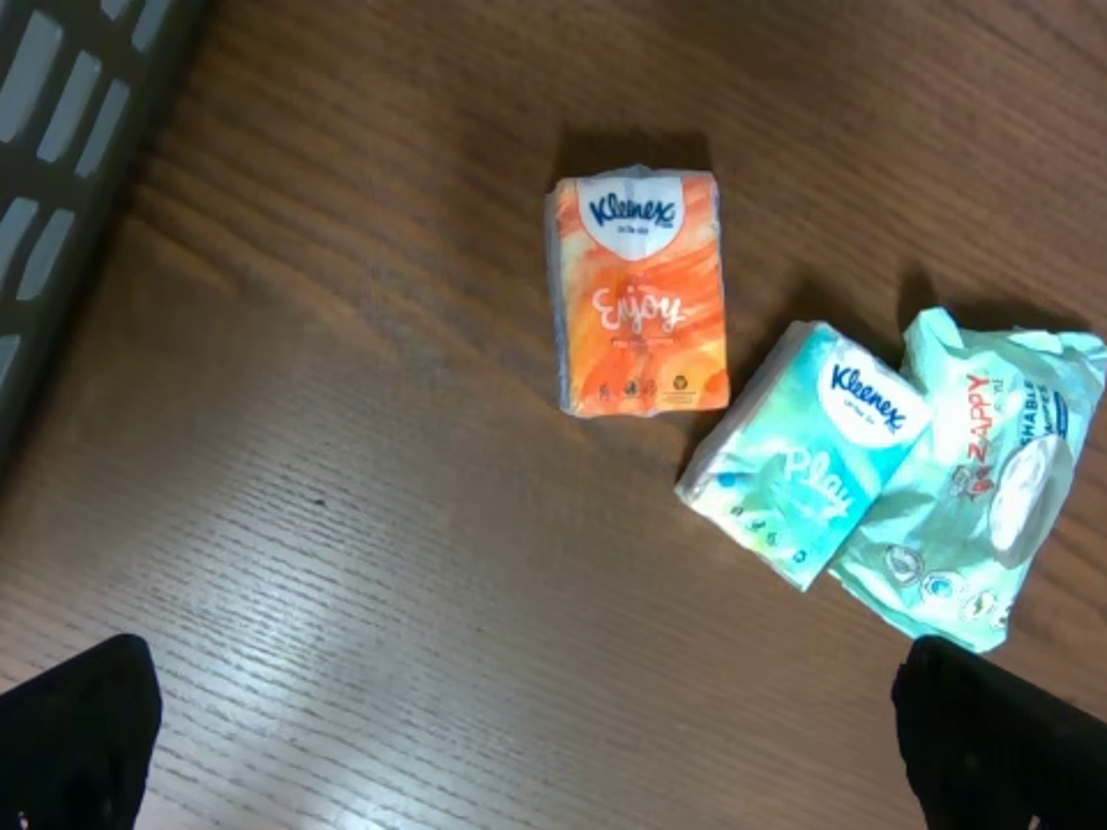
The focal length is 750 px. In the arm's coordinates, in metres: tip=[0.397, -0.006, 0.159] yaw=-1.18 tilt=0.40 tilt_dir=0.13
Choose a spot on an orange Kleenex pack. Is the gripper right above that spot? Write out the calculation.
Orange Kleenex pack: at (635, 217)
Where the gripper would land: (464, 481)
Error right in the picture ≈ 0.052 m
Error up in the picture ≈ 0.086 m
Picture right, in the arm's axes = (cos(yaw), sin(yaw)) = (cos(-1.18), sin(-1.18)) = (0.381, -0.925)
Picture up, in the arm's axes = (-sin(yaw), cos(yaw)) = (0.925, 0.381)
Move = error right × picture right + error up × picture up = 0.052 × (0.381, -0.925) + 0.086 × (0.925, 0.381) = (0.099, -0.015) m
Goal = tip + move = (0.397, -0.006) + (0.099, -0.015) = (0.496, -0.021) m
Length of the move = √(0.099² + (-0.015)²) = 0.100 m
Lined up (within 0.02 m)? 0.100 ≥ 0.02, so no
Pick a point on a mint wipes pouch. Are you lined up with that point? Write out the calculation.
Mint wipes pouch: at (937, 554)
Where the gripper would land: (464, 481)
Error right in the picture ≈ 0.157 m
Error up in the picture ≈ -0.021 m
Picture right, in the arm's axes = (cos(yaw), sin(yaw)) = (cos(-1.18), sin(-1.18)) = (0.381, -0.925)
Picture up, in the arm's axes = (-sin(yaw), cos(yaw)) = (0.925, 0.381)
Move = error right × picture right + error up × picture up = 0.157 × (0.381, -0.925) + (-0.021) × (0.925, 0.381) = (0.040, -0.153) m
Goal = tip + move = (0.397, -0.006) + (0.040, -0.153) = (0.437, -0.159) m
Length of the move = √(0.040² + (-0.153)²) = 0.158 m
Lined up (within 0.02 m)? 0.158 ≥ 0.02, so no
